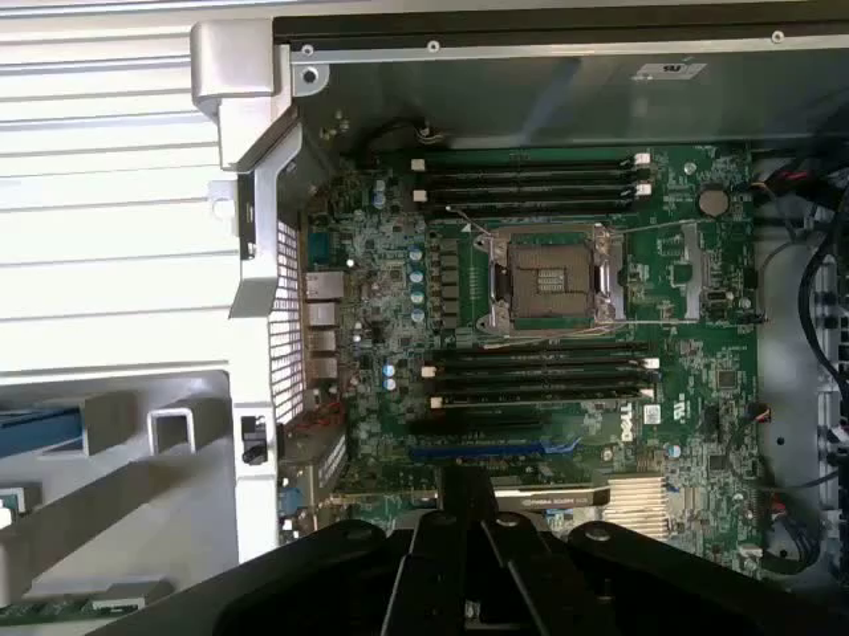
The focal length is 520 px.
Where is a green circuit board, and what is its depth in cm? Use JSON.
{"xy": [369, 232], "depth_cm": 36.0}
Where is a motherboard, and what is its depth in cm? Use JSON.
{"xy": [537, 317], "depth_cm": 35.7}
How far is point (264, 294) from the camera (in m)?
0.217
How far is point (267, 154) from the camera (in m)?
0.222
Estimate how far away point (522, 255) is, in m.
0.357
